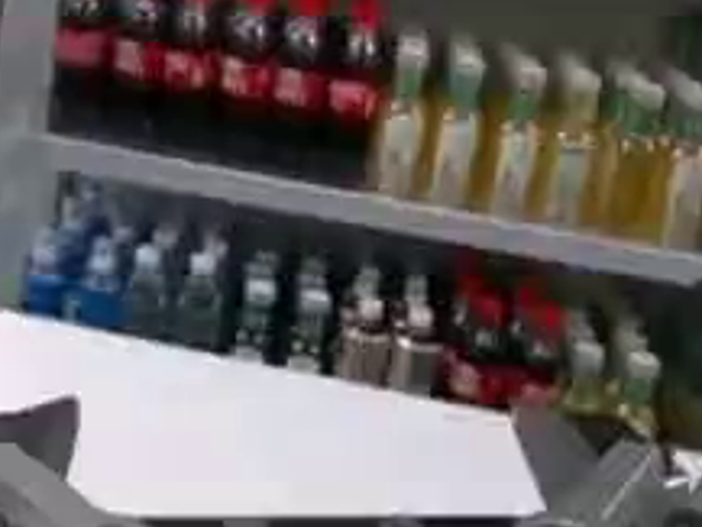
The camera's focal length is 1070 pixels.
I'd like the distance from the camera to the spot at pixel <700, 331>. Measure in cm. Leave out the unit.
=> 140
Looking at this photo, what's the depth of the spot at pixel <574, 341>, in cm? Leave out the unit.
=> 148
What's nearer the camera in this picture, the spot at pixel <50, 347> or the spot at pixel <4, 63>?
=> spot at pixel <50, 347>
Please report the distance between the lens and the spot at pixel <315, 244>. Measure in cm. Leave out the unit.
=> 160
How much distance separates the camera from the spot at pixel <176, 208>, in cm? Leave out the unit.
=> 158
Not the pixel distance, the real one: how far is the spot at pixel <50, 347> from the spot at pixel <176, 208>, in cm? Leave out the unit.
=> 98
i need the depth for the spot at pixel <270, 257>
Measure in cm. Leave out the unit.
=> 153
